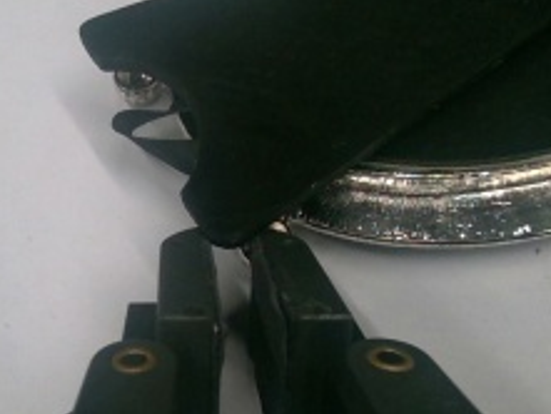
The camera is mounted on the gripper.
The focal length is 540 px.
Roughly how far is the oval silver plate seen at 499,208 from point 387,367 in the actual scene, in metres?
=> around 0.064 metres
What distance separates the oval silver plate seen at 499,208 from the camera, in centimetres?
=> around 12.2 centimetres
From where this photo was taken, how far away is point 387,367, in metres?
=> around 0.070 metres
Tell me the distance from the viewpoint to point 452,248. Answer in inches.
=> around 4.7 inches
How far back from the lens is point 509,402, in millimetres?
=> around 106 millimetres
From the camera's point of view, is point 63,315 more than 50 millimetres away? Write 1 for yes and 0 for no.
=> 1
